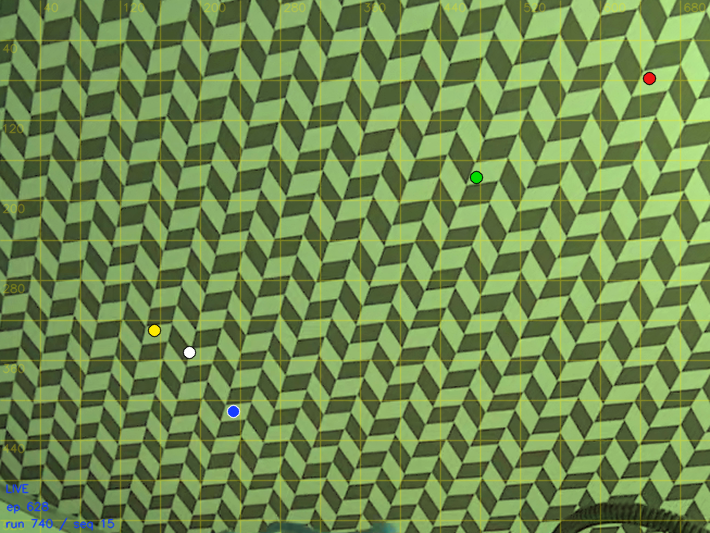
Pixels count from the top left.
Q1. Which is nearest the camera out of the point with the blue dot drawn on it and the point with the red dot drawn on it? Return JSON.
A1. {"estimate": "point with the red dot drawn on it"}

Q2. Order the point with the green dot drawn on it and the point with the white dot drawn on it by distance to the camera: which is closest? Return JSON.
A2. {"estimate": "point with the green dot drawn on it"}

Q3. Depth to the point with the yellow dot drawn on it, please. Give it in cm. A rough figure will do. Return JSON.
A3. {"estimate_cm": 80}

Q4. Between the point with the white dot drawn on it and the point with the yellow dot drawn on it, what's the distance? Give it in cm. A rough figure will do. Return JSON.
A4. {"estimate_cm": 4}

